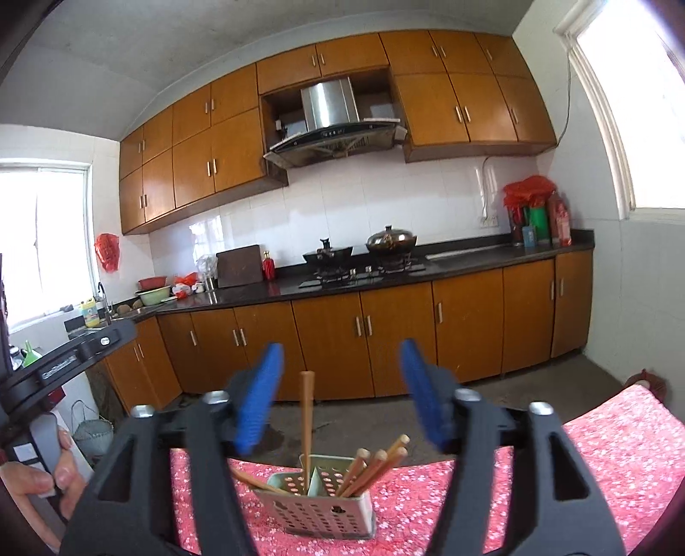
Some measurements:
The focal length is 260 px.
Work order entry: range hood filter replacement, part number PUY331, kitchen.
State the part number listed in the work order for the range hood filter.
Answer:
The part number listed is PUY331.
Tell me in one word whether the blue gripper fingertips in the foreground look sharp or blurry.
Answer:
Blurry
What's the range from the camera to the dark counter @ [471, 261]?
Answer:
137 cm
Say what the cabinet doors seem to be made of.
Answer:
The cabinet doors seem to be made of wood.
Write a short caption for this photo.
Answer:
Gripper facing a home kitchen
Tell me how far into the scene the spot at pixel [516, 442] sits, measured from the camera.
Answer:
6 cm
